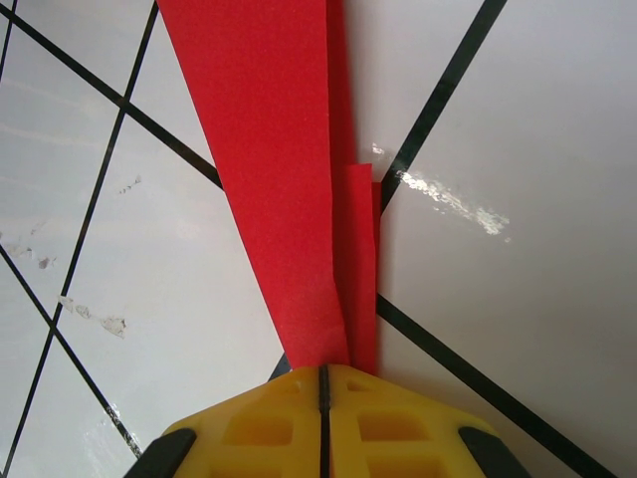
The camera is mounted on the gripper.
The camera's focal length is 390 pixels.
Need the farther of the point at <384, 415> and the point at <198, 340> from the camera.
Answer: The point at <198, 340>.
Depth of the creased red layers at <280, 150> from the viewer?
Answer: Approximately 96 millimetres.
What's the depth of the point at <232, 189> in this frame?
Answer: Approximately 105 millimetres.
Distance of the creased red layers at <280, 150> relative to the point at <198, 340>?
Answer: Approximately 63 millimetres.
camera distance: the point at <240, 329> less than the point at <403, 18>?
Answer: No.
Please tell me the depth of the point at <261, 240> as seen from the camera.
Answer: Approximately 101 millimetres.
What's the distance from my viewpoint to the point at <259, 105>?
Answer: Approximately 98 millimetres.
